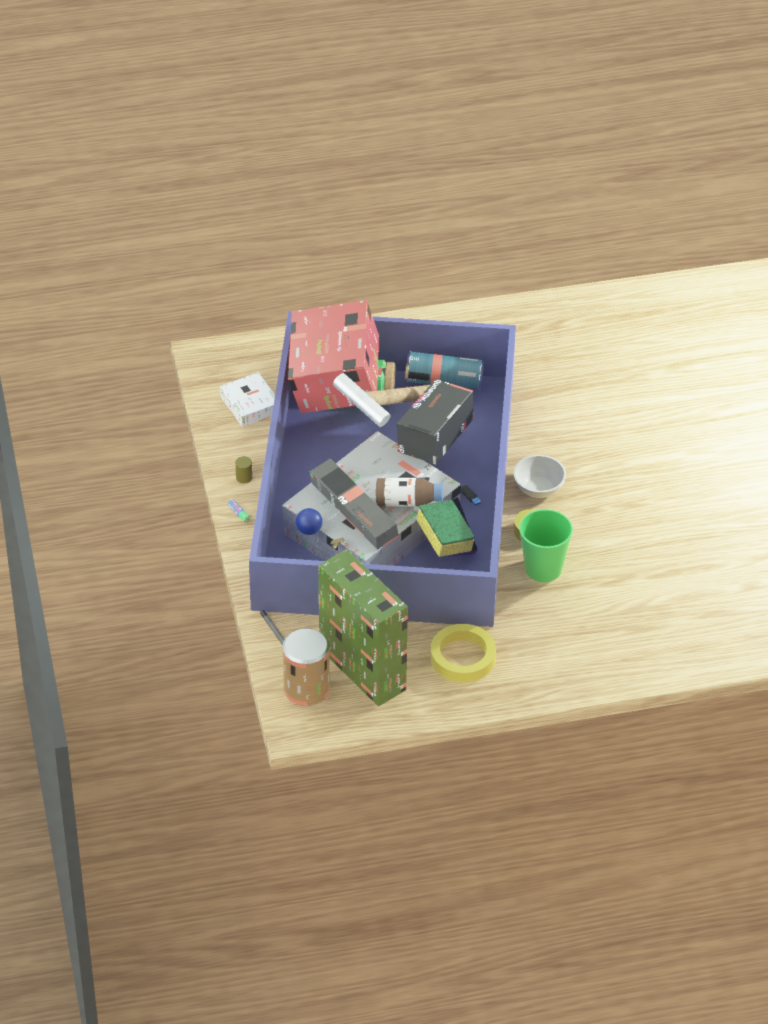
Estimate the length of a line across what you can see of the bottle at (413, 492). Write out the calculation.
True size ≈ 10.9 cm
Endpoints: (376, 492), (442, 492)
Apparent size = 442 − 376 = 66 px
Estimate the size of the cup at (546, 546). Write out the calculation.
True size ≈ 11.9 cm
Endpoints: (546, 509), (546, 581)
Apparent size = 581 − 509 = 72 px
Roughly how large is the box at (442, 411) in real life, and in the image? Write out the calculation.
True size ≈ 15.2 cm
Endpoints: (406, 454), (463, 388)
Apparent size = √((463 − 406)² + (454 − 388)²) = 87 px
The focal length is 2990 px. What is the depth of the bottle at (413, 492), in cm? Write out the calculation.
Distance from the camera = focal length × true size ÷ apparent size = 2990 × 10.9 ÷ 66 = 493.8 cm
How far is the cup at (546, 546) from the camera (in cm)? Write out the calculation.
Distance from the camera = focal length × true size ÷ apparent size = 2990 × 11.9 ÷ 72 = 494.2 cm
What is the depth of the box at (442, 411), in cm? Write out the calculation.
Distance from the camera = focal length × true size ÷ apparent size = 2990 × 15.2 ÷ 87 = 522.4 cm
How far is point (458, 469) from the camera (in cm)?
514.4
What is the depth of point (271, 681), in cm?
481.4
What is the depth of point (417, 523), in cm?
497.5
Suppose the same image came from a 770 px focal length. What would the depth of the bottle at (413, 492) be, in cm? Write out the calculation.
Distance from the camera = focal length × true size ÷ apparent size = 770 × 10.9 ÷ 66 = 127.2 cm
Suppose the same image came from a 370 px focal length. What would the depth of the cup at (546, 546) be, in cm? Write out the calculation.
Distance from the camera = focal length × true size ÷ apparent size = 370 × 11.9 ÷ 72 = 61.2 cm
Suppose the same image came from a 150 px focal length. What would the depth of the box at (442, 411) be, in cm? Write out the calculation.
Distance from the camera = focal length × true size ÷ apparent size = 150 × 15.2 ÷ 87 = 26.2 cm
